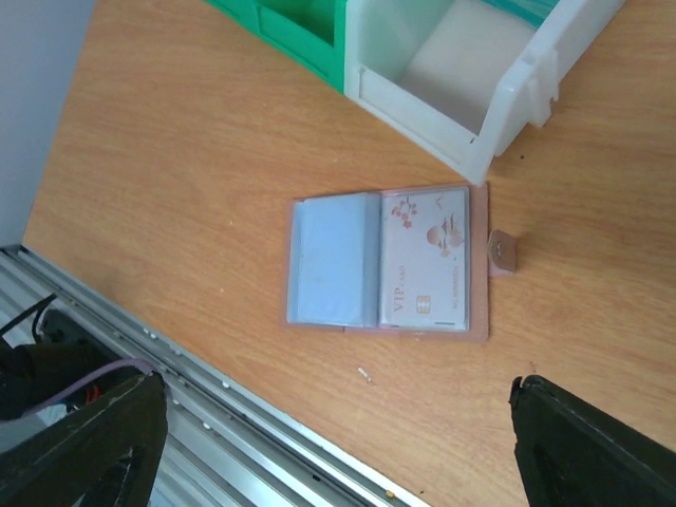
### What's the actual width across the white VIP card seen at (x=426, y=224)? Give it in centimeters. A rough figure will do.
6 centimeters.

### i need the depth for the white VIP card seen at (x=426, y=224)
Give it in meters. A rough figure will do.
0.28 meters.

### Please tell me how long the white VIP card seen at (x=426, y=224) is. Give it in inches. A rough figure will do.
4 inches.

